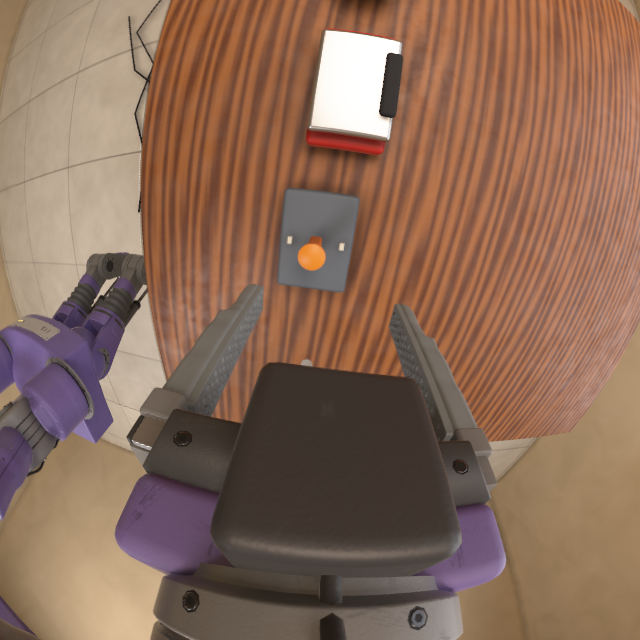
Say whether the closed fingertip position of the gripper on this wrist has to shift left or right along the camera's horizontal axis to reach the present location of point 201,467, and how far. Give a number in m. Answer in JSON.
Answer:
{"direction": "left", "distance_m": 0.030}

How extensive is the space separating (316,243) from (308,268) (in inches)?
1.43

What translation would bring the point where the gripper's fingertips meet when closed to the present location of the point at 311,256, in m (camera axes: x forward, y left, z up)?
(0.119, 0.014, 0.059)

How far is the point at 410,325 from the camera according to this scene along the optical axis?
14.1cm

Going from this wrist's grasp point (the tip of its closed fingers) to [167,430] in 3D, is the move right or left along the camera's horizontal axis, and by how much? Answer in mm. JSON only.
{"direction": "left", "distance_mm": 41}

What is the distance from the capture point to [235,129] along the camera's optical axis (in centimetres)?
30.3

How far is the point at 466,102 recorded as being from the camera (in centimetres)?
26.1

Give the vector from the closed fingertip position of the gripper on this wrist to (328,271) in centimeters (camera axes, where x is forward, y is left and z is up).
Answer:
(20.9, -0.7, 5.9)

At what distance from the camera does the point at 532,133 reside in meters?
0.263

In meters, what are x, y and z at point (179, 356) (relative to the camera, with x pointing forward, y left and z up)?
(0.495, 0.281, -0.073)

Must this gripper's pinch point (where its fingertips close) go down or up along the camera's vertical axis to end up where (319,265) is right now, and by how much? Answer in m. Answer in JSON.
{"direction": "up", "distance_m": 0.051}

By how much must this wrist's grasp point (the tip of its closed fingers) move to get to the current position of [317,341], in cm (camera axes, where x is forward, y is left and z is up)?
(29.2, 0.9, -4.5)

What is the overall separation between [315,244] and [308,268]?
2.8 centimetres

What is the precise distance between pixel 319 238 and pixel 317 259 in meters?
0.063

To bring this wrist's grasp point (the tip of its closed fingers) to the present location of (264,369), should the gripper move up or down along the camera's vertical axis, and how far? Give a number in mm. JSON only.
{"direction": "down", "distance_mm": 18}

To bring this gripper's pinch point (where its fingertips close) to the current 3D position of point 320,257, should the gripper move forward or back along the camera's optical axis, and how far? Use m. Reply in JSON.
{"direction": "forward", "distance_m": 0.120}

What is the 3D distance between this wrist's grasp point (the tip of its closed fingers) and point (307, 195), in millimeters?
222

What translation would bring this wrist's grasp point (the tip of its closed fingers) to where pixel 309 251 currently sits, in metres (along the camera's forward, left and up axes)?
(0.117, 0.016, 0.064)

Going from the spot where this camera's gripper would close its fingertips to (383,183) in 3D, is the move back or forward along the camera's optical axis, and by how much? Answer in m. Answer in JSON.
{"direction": "forward", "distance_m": 0.166}

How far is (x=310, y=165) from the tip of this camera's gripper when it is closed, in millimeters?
255
